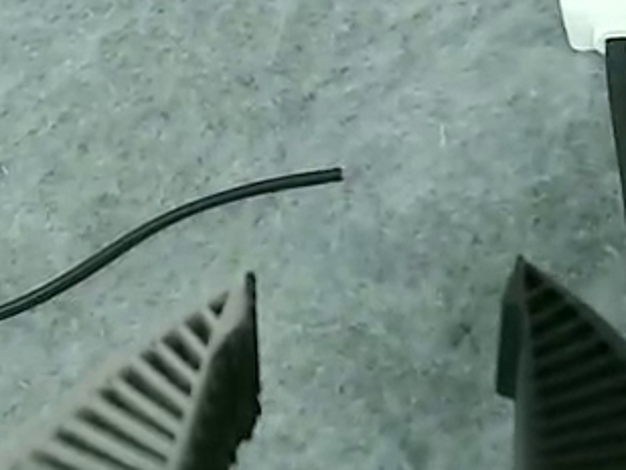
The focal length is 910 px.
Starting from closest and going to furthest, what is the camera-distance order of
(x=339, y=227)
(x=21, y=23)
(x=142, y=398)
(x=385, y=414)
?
(x=142, y=398) → (x=385, y=414) → (x=339, y=227) → (x=21, y=23)

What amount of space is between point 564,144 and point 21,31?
208 mm

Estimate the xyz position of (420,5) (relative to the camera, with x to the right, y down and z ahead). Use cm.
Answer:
(3.2, -6.8, 26.5)

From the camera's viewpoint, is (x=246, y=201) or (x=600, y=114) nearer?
(x=600, y=114)

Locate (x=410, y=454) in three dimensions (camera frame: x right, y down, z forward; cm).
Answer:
(2.1, 4.8, 20.5)

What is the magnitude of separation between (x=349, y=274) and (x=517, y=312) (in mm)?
115

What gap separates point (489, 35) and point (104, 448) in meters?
0.186

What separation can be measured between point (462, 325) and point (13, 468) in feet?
0.448

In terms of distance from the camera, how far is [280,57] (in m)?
0.277

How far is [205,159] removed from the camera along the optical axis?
269 mm

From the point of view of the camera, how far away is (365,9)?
0.273 meters

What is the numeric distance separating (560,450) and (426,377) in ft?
0.397

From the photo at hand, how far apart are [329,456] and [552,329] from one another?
110mm

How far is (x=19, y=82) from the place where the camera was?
31.9 cm

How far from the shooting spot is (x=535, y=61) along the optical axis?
0.239 m

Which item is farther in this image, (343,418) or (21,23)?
(21,23)

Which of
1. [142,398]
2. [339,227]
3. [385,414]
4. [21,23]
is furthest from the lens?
[21,23]

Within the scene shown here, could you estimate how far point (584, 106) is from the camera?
0.227m

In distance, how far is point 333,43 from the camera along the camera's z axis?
0.889ft

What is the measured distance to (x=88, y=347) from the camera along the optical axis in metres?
0.253

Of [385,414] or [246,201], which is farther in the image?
[246,201]

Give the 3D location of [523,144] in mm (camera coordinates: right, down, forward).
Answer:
(54, -23, 229)

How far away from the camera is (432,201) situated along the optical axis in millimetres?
232
